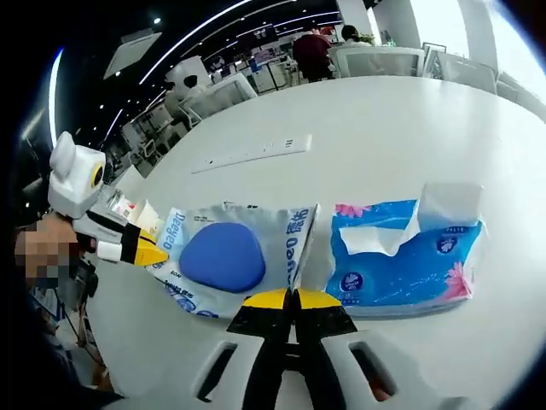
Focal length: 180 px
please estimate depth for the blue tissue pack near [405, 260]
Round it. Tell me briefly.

Approximately 5 inches.

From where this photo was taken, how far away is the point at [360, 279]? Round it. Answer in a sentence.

The point at [360, 279] sits about 5 inches away.

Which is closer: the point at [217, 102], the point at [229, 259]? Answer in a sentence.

The point at [229, 259] is closest.

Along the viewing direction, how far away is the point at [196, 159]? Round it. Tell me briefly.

Roughly 20 inches from the viewpoint.

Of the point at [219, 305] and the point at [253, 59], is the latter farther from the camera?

yes

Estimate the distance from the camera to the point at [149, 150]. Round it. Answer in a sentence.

It's 123 inches away.

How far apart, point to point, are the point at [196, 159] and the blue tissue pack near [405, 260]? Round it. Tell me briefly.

approx 23 inches

